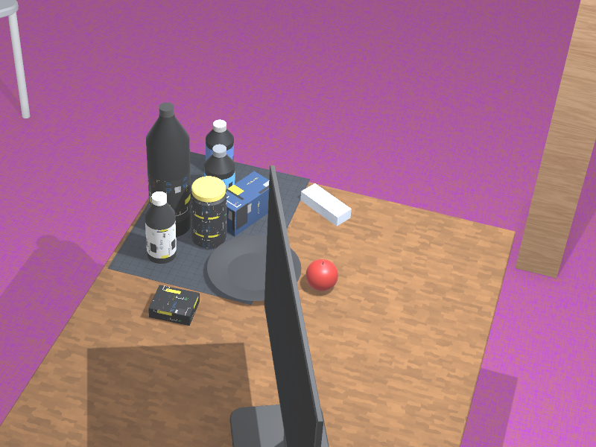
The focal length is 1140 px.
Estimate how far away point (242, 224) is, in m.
2.434
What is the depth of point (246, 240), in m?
2.407
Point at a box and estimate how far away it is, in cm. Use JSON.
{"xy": [173, 305], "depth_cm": 223.7}
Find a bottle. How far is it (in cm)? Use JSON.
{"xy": [170, 165], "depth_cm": 229.0}
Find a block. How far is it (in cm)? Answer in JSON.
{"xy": [325, 204], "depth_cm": 248.7}
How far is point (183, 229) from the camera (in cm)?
242.1
